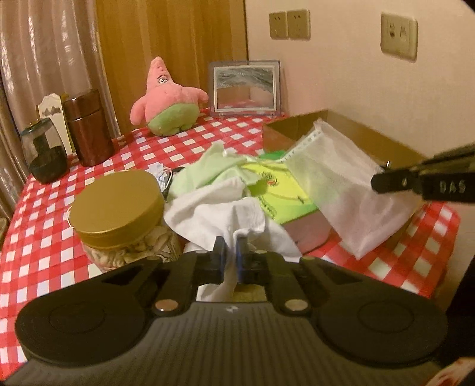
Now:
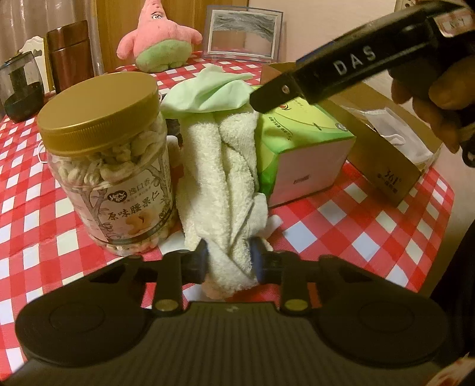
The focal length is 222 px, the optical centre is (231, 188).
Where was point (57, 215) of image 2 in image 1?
[90, 277]
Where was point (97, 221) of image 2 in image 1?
hidden
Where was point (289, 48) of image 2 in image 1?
[289, 94]
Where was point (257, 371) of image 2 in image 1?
on the gripper
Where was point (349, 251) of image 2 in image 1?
hidden
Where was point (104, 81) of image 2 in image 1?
[118, 182]
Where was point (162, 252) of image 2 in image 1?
hidden
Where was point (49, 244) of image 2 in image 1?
hidden
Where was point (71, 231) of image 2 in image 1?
hidden
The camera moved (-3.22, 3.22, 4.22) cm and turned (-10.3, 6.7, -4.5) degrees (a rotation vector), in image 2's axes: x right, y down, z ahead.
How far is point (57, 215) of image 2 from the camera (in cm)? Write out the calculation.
In image 1: (90, 277)
Lens distortion: too large to triangulate
Depth by eye ~ 19.8 cm
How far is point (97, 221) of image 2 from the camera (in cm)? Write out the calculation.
In image 1: hidden, so can't triangulate
Depth by eye ~ 14.4 cm
